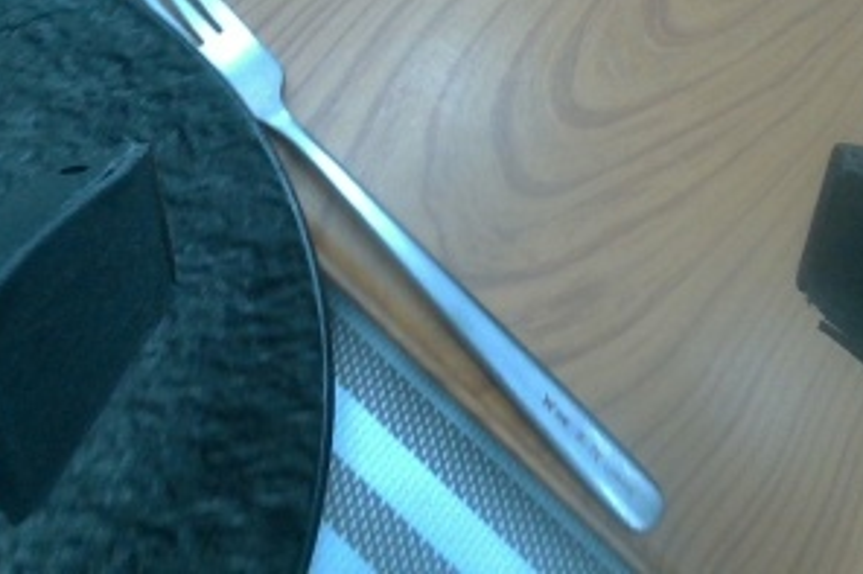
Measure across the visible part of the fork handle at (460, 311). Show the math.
Physical size ≈ 12.8 cm
Endpoints: (279, 117), (655, 520)
Size in pixels = √((655 − 279)² + (520 − 117)²) = 551 px
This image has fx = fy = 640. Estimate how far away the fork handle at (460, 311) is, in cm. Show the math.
Depth = focal length × physical size / size in pixels = 640 × 12.8 / 551 = 14.9 cm
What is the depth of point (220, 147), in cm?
13.4
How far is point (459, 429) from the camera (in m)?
0.15
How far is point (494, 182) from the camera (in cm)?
16.5
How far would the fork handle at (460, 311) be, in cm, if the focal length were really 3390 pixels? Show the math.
Depth = focal length × physical size / size in pixels = 3390 × 12.8 / 551 = 78.8 cm
